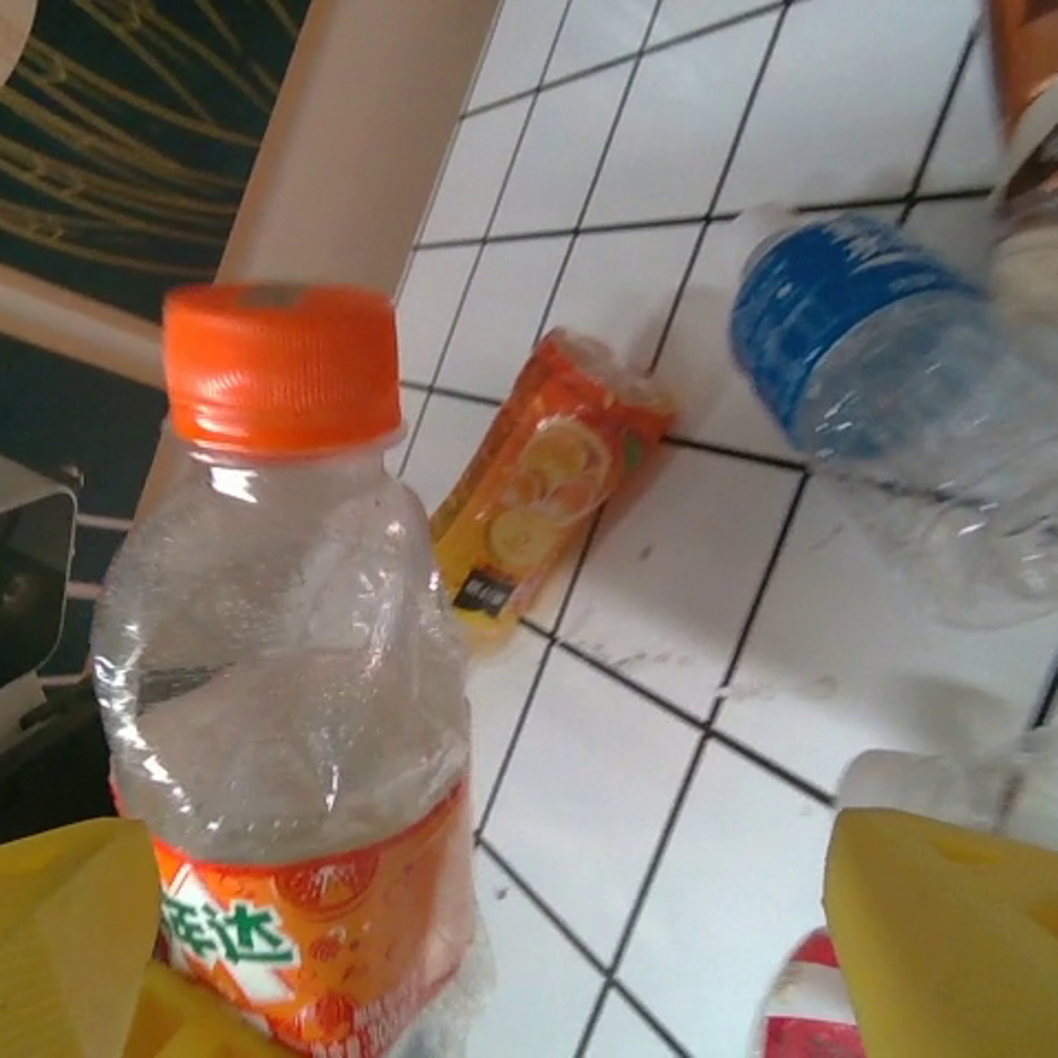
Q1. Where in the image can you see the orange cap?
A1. (281,364)

